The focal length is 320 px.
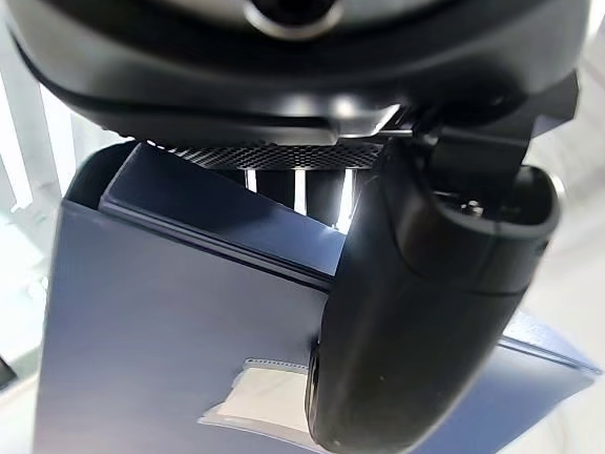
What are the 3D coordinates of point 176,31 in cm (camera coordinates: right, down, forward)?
(-2.0, -3.1, 5.1)

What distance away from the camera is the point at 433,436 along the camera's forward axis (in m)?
0.154

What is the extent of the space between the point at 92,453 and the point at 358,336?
0.178m

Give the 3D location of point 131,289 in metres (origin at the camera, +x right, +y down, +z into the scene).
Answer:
(-0.054, 0.020, 0.101)

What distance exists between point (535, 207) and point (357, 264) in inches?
1.46

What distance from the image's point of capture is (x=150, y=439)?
15.9cm

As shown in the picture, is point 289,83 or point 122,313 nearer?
point 289,83

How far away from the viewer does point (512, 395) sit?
5.35 inches

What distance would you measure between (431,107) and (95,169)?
88 mm

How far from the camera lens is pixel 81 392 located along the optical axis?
0.444 feet

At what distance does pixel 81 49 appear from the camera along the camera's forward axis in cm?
5.3

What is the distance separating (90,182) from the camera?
0.090 meters

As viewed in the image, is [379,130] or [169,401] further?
[169,401]

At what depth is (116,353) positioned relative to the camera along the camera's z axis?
0.121 metres

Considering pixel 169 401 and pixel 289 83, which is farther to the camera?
pixel 169 401

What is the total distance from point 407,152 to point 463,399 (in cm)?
12.4

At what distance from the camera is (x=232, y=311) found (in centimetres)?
10.5
